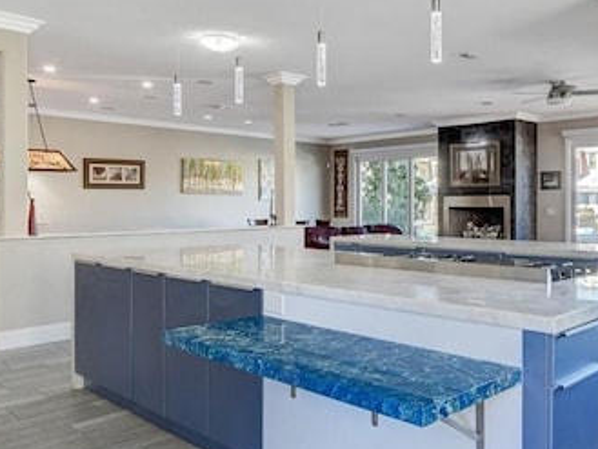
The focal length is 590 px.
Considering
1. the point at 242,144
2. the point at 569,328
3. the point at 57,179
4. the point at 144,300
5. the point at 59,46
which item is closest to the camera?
the point at 569,328

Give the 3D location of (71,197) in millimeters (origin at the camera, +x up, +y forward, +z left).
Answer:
(447, 9990, 3528)

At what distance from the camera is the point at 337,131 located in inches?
466

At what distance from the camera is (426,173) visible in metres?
11.6

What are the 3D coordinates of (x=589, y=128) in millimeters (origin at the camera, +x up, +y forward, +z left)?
(1527, 8802, -4609)

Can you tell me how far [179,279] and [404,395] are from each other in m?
1.79

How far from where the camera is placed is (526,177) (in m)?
9.29

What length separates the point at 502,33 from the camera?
192 inches

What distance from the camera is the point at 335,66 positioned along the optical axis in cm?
631

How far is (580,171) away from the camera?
8963 millimetres

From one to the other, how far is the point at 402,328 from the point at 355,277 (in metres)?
0.48

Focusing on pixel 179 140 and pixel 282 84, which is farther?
pixel 179 140

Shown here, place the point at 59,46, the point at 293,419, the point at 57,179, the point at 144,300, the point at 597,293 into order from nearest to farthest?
the point at 597,293 < the point at 293,419 < the point at 144,300 < the point at 59,46 < the point at 57,179

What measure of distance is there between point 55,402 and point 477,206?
750cm

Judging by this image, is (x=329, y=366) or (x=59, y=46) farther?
(x=59, y=46)

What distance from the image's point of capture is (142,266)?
322cm

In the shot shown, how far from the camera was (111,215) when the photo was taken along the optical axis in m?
10.5

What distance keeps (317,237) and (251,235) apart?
2174mm

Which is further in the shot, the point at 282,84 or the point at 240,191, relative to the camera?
the point at 240,191

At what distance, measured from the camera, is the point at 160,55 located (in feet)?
19.9

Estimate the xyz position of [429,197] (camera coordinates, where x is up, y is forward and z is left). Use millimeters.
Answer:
(542, 11466, -2608)

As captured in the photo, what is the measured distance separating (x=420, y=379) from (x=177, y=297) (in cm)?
171

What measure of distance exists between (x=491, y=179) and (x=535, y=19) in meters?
5.26
